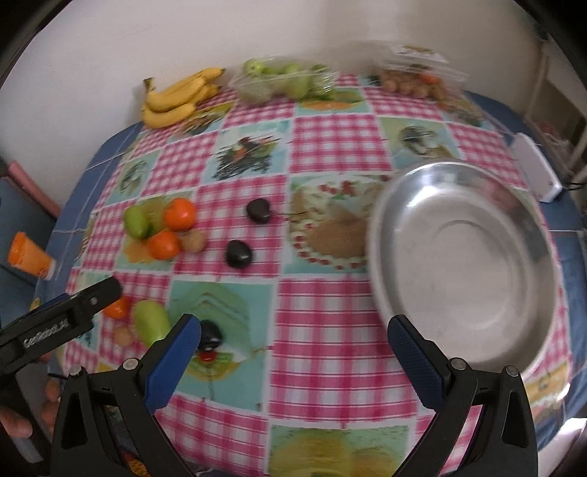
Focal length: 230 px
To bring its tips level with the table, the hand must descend 5 cm.
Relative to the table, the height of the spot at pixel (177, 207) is 3 cm.
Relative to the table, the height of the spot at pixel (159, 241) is 3 cm.
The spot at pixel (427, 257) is 0 cm above the table.
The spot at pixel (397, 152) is 0 cm above the table.
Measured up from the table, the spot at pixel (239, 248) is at 2 cm.
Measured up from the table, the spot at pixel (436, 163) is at 3 cm.
